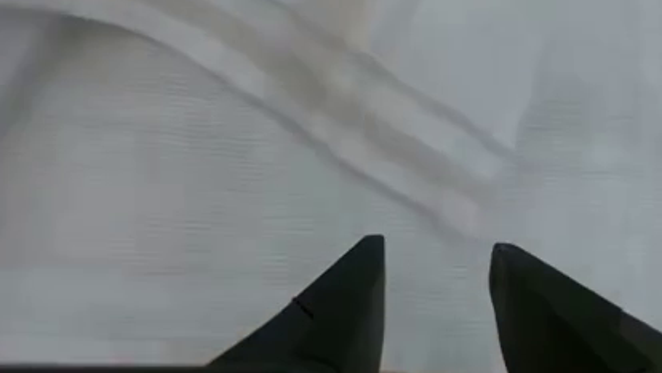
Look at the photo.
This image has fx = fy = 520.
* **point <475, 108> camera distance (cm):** 15.5
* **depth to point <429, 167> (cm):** 15.3
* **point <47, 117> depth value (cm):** 14.8
